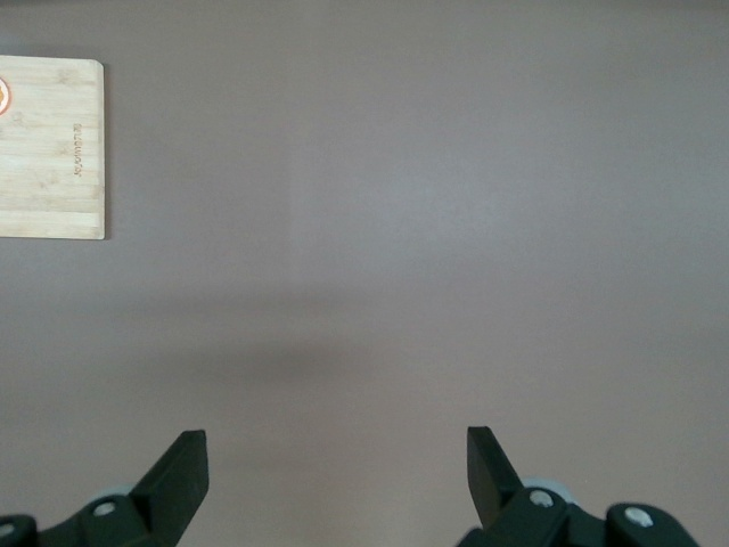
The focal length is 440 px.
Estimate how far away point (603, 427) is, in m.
0.641
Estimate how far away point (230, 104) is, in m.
0.601
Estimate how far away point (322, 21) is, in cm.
59.3
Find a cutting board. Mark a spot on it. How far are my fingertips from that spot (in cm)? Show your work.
Where the fingertips would meet: pixel (338, 435), depth ≈ 16.4 cm
Cutting board: pixel (51, 97), depth ≈ 58.2 cm
Ahead = object depth - fingertip depth = 58.2 - 16.4 = 41.8 cm
Right of the fingertips ≈ -41.0 cm
Down from the fingertips ≈ -29.7 cm
Distance = sqrt(ahead^2 + right^2 + down^2) = sqrt(41.8^2 + (-41.0)^2 + (-29.7)^2) = 65.7 cm
